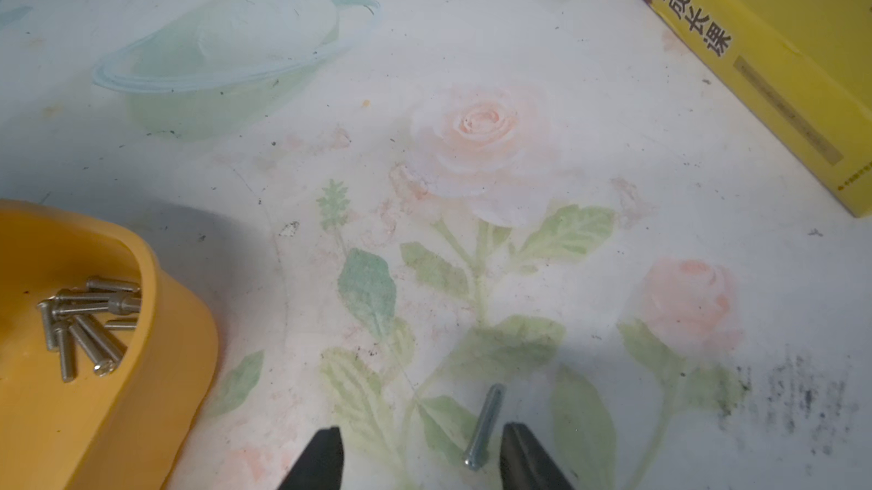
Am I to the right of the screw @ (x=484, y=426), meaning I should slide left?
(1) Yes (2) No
(2)
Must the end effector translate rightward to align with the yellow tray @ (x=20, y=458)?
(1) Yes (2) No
(2)
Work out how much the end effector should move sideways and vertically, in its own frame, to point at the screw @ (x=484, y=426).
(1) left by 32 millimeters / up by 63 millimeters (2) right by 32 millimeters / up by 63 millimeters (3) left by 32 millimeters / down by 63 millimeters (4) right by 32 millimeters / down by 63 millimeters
(4)
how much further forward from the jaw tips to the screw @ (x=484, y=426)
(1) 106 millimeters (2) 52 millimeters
(2)
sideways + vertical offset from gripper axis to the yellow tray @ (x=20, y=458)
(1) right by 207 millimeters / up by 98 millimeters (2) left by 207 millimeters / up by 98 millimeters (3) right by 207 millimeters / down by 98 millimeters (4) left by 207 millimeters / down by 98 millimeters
(4)
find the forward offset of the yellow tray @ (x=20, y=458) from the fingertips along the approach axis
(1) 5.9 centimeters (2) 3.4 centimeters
(1)
